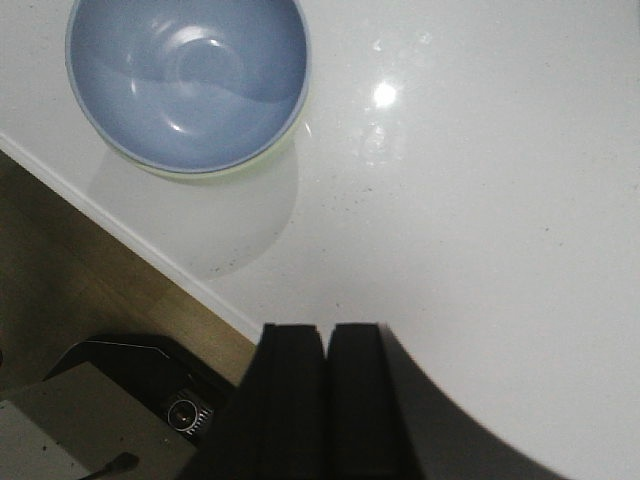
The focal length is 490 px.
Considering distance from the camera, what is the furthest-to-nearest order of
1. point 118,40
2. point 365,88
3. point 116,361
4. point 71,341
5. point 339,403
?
point 71,341
point 116,361
point 365,88
point 118,40
point 339,403

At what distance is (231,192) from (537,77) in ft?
0.773

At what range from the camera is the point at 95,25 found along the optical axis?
0.287m

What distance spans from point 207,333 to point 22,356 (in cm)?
37.1

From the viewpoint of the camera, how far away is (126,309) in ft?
3.385

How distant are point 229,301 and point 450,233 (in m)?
0.150

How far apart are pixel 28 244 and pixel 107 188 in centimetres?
88.7

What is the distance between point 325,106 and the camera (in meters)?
0.353

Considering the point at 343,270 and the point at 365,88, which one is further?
the point at 365,88

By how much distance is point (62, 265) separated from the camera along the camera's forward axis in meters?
1.059

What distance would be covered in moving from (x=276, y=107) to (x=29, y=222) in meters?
0.979

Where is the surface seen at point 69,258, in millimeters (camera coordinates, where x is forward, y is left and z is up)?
(1064, 530, -64)

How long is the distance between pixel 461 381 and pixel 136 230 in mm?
226

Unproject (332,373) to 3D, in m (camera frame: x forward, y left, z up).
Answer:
(0.098, -0.003, -0.029)

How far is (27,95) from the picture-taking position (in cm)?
35.3

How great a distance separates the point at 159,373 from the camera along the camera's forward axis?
0.932m

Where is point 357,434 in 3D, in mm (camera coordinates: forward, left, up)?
(81, -7, -34)

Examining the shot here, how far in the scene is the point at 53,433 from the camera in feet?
2.219

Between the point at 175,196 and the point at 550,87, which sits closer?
the point at 175,196

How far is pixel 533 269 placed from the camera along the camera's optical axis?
318mm

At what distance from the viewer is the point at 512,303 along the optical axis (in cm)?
31.2

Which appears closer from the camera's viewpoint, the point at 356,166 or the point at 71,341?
the point at 356,166

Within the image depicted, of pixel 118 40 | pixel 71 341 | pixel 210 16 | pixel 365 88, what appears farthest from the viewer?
pixel 71 341
